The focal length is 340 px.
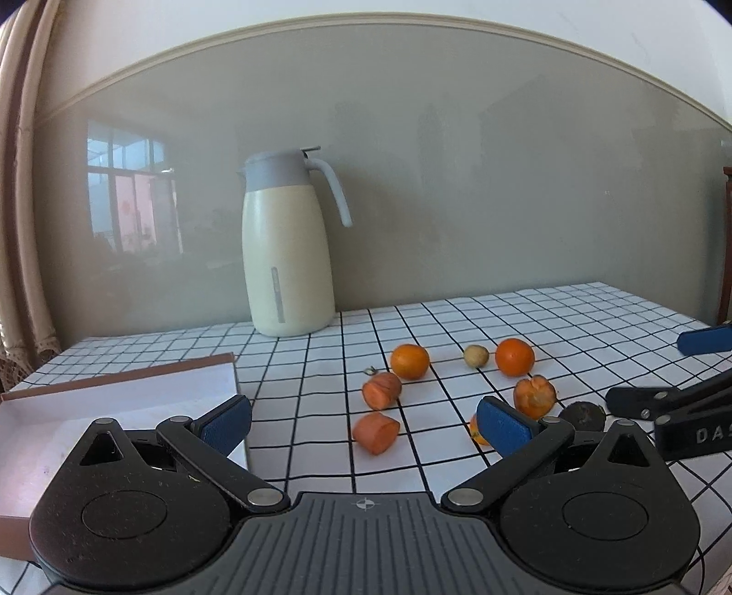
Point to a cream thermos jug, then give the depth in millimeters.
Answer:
(287, 256), 462 millimeters

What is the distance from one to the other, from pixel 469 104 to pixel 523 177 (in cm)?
17.5

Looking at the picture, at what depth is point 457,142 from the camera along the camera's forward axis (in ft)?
1.80

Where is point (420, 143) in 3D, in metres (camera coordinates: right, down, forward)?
(0.097, -0.305, 0.544)

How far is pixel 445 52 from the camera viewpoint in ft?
1.62

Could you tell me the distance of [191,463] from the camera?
0.07m

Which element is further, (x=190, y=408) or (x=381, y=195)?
(x=381, y=195)

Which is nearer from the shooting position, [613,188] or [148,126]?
[148,126]

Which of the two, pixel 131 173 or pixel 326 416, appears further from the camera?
pixel 131 173

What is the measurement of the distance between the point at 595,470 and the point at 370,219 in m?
0.55

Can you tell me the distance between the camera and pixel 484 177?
56.9 centimetres

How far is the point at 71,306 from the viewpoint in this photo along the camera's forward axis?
55.4 cm

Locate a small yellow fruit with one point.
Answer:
(476,356)

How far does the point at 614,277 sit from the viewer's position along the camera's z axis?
2.117ft

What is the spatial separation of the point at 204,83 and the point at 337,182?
35.4cm

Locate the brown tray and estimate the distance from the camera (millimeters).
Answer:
(137, 375), 298 millimeters

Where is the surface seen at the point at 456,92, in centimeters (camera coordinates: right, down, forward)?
(16.9, -41.4, 52.0)

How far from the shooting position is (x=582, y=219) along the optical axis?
1.980 ft

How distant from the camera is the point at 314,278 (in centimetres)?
49.0

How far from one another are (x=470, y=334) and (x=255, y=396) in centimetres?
28.4
